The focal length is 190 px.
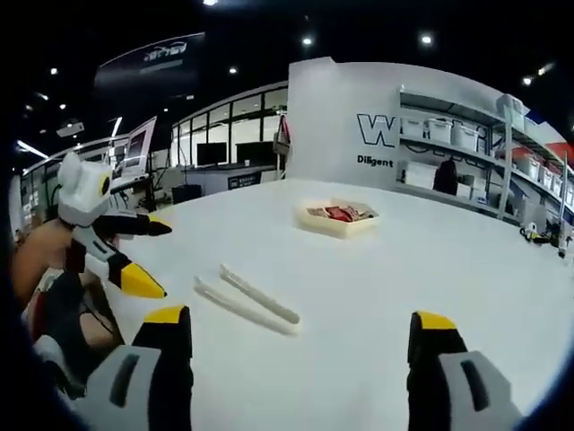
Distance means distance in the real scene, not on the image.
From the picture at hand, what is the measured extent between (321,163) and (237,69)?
262.7cm

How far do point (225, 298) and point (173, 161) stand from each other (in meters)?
6.348

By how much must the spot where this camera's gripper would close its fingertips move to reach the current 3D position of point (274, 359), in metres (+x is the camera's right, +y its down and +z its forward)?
(-0.033, 0.069, 0.015)

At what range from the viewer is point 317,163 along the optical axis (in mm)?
2715

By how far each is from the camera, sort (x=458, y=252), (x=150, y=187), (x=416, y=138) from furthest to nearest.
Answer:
(x=416, y=138) → (x=150, y=187) → (x=458, y=252)

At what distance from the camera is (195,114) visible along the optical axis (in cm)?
408.7

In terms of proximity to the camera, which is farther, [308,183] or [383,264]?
[308,183]

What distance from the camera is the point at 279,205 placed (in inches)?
23.74

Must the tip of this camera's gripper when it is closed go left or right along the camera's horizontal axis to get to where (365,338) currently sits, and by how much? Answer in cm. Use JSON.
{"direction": "right", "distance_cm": 6.1}

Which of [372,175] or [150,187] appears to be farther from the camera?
[372,175]

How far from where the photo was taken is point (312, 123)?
2.493 meters

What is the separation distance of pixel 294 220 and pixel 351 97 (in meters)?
2.570

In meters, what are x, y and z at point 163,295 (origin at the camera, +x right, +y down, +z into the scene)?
(-0.133, 0.069, 0.143)

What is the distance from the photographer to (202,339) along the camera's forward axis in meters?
0.150

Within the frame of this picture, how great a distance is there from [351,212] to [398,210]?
11.37 inches

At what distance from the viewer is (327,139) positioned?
250.9 cm

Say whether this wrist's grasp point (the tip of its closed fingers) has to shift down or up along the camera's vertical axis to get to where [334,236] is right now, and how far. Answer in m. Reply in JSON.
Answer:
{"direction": "up", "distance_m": 0.033}

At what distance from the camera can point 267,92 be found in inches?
123.37

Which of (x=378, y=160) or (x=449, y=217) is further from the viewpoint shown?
(x=378, y=160)

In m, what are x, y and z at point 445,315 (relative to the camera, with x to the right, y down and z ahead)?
(0.201, 0.122, 0.178)

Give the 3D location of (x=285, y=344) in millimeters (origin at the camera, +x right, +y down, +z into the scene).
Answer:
(-12, 117, 161)

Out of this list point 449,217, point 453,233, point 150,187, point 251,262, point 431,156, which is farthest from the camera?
point 431,156

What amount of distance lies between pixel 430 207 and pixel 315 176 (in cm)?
220.7

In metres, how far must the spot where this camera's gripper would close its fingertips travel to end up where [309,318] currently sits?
0.084

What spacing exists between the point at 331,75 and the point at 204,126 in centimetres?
364.0

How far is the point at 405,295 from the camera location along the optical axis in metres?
0.226

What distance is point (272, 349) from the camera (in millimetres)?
154
